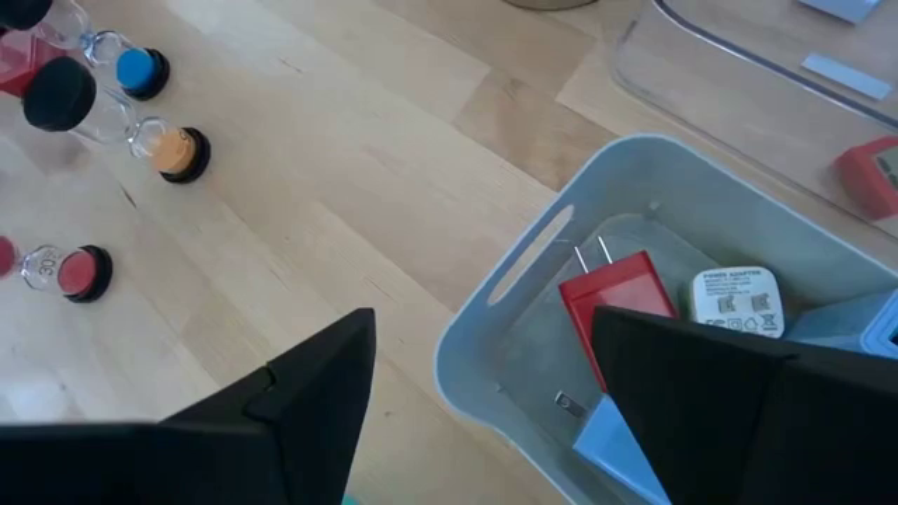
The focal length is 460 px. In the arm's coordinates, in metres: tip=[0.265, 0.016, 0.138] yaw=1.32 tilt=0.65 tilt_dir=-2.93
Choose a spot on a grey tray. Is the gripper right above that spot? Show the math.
Grey tray: pixel (490, 316)
Going straight down, the gripper lands at: (555, 342)
Error right in the picture: about -0.025 m
Error up in the picture: about 0.011 m
Picture right, in the arm's axes = (cos(yaw), sin(yaw)) = (cos(1.32), sin(1.32)) = (0.248, 0.969)
Picture up, in the arm's axes = (-sin(yaw), cos(yaw)) = (-0.969, 0.248)
Move = error right * picture right + error up * picture up = -0.025 * (0.248, 0.969) + 0.011 * (-0.969, 0.248) = (-0.017, -0.021) m
Goal = tip + move = (0.265, 0.016) + (-0.017, -0.021) = (0.248, -0.005) m
Distance to move = sqrt((-0.017)^2 + (-0.021)^2) = 0.027 m
Lined up (within 0.02 m)? 0.027 >= 0.02, so no
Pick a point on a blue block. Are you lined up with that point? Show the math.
Blue block: pixel (616, 435)
Going straight down, the gripper lands at: (555, 342)
Error right in the picture: about 0.029 m
Error up in the picture: about -0.040 m
Picture right, in the arm's axes = (cos(yaw), sin(yaw)) = (cos(1.32), sin(1.32)) = (0.248, 0.969)
Picture up, in the arm's axes = (-sin(yaw), cos(yaw)) = (-0.969, 0.248)
Move = error right * picture right + error up * picture up = 0.029 * (0.248, 0.969) + (-0.040) * (-0.969, 0.248) = (0.046, 0.018) m
Goal = tip + move = (0.265, 0.016) + (0.046, 0.018) = (0.311, 0.034) m
Distance to move = sqrt(0.046^2 + 0.018^2) = 0.049 m
Lined up (within 0.02 m)? 0.049 >= 0.02, so no
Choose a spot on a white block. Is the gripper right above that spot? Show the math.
White block: pixel (731, 298)
Going straight down, the gripper lands at: (555, 342)
Error right in the picture: about 0.079 m
Error up in the picture: about 0.017 m
Picture right, in the arm's axes = (cos(yaw), sin(yaw)) = (cos(1.32), sin(1.32)) = (0.248, 0.969)
Picture up, in the arm's axes = (-sin(yaw), cos(yaw)) = (-0.969, 0.248)
Move = error right * picture right + error up * picture up = 0.079 * (0.248, 0.969) + 0.017 * (-0.969, 0.248) = (0.003, 0.081) m
Goal = tip + move = (0.265, 0.016) + (0.003, 0.081) = (0.268, 0.097) m
Distance to move = sqrt(0.003^2 + 0.081^2) = 0.081 m
Lined up (within 0.02 m)? 0.081 >= 0.02, so no
